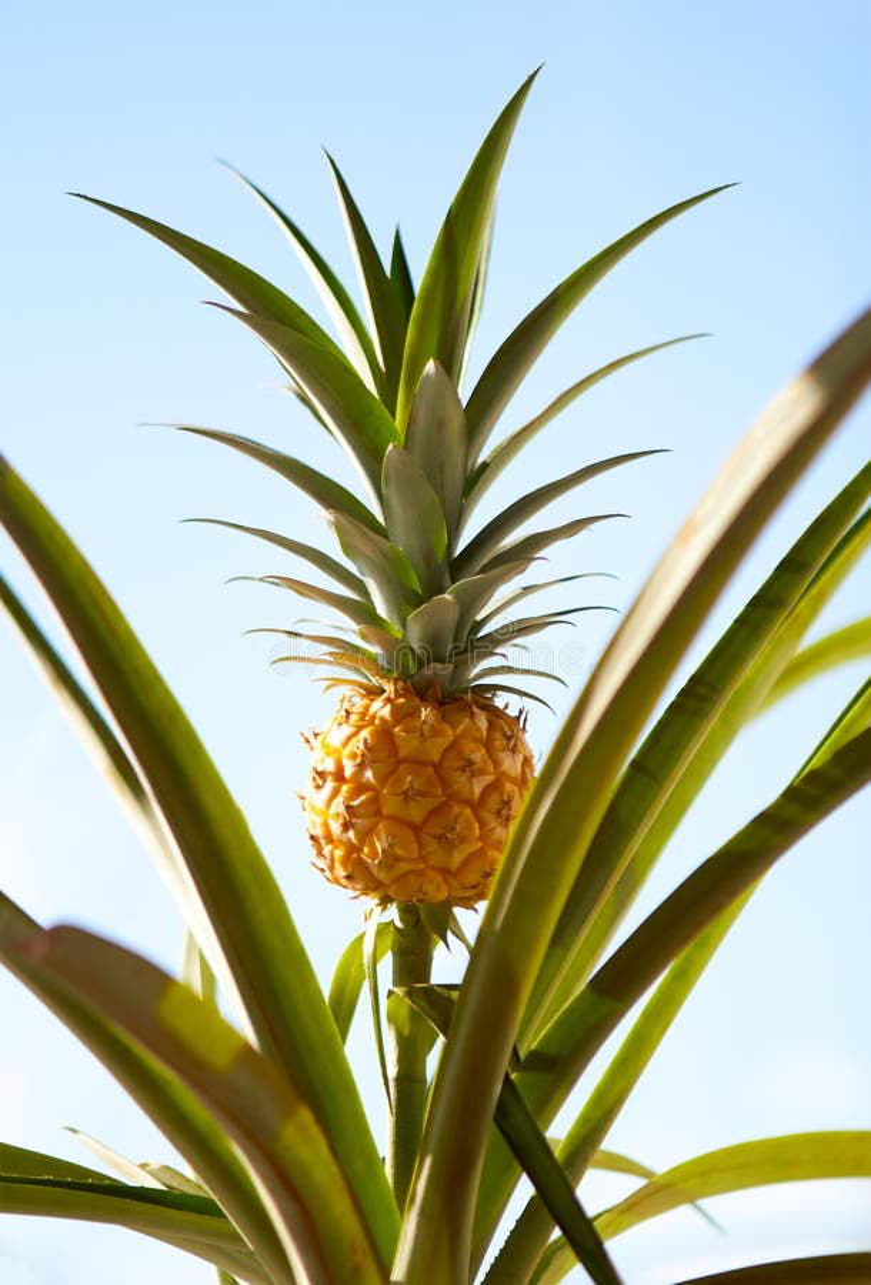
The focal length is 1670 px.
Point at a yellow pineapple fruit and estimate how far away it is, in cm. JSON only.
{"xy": [416, 540], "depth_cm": 67.3}
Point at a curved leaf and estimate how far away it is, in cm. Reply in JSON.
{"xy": [227, 274], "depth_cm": 67.1}
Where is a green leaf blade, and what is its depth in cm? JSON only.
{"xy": [454, 264], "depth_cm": 68.6}
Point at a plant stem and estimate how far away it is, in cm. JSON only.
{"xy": [407, 1051], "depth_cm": 62.5}
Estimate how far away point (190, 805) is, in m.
0.499
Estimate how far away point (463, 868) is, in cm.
64.1
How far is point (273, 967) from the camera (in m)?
0.506
